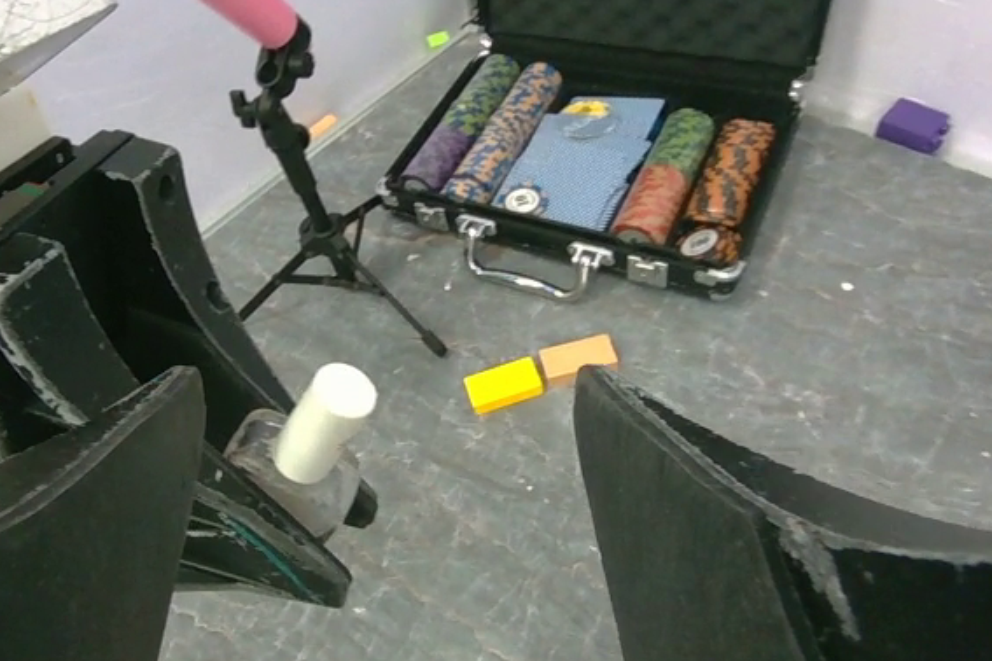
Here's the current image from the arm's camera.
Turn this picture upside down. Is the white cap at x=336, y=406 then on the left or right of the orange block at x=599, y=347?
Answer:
Right
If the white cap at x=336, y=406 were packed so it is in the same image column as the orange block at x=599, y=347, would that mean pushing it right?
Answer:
Yes
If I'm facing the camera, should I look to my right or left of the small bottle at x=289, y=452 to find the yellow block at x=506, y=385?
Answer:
Left
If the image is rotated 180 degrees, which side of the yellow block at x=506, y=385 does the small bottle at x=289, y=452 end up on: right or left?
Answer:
Right
